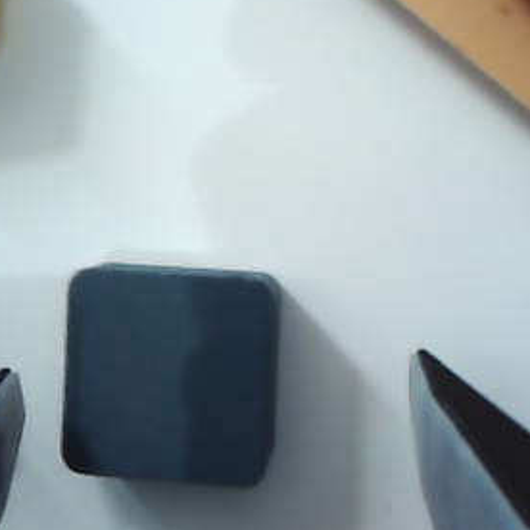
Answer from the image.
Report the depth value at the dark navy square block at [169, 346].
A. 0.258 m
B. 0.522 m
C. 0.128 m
C
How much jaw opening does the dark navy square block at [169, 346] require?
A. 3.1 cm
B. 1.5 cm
A
